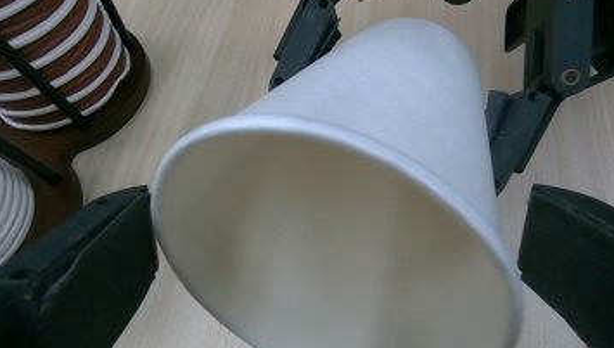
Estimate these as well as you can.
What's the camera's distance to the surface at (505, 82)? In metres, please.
0.238 metres
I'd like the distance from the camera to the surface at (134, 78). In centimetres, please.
24.2 centimetres
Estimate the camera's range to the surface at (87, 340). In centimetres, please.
6.3 centimetres
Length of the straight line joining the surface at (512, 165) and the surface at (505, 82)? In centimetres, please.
15.6 centimetres
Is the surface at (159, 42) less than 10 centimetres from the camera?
no
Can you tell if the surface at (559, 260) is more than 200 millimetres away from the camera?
no
